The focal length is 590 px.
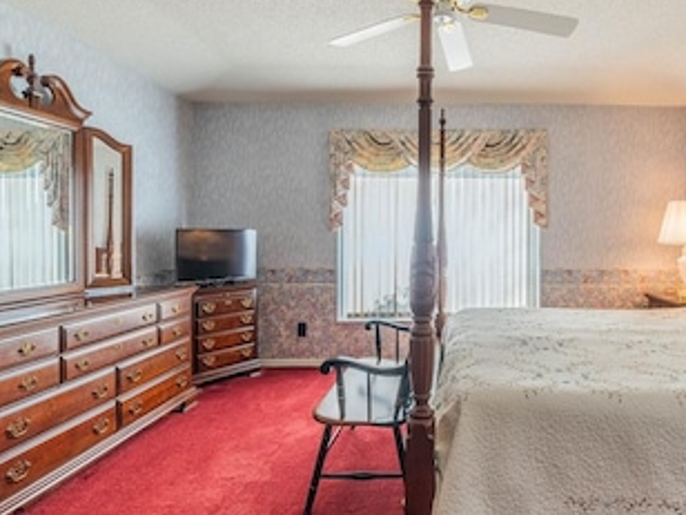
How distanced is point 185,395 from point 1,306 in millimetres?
1342

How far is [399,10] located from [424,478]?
2.44m

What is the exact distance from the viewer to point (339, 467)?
312 centimetres

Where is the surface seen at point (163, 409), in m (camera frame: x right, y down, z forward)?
(-1.04, 0.92, 3.95)

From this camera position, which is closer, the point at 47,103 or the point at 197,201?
the point at 47,103

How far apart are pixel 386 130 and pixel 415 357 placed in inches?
137

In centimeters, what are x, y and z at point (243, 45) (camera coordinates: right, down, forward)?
(-60, -139, 397)

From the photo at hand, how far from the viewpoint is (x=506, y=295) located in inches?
200

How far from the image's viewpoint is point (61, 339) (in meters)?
3.06

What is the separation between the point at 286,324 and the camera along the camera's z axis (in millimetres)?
5350

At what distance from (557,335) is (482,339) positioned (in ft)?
1.33

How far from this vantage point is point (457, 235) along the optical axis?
201 inches

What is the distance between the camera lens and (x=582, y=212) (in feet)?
15.8

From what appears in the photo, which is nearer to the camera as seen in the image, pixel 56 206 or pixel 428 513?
pixel 428 513

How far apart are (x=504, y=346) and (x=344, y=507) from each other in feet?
3.29

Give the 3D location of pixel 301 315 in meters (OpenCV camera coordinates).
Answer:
(-0.30, 0.50, 5.33)

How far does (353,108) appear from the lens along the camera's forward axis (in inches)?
203

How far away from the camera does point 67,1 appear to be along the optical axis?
3.40m

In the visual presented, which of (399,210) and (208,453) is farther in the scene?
(399,210)

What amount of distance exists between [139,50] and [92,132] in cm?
72

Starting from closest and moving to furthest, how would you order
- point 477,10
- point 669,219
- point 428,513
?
point 428,513, point 477,10, point 669,219

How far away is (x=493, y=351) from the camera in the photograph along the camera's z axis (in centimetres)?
243

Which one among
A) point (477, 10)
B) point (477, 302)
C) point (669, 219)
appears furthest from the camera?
point (477, 302)
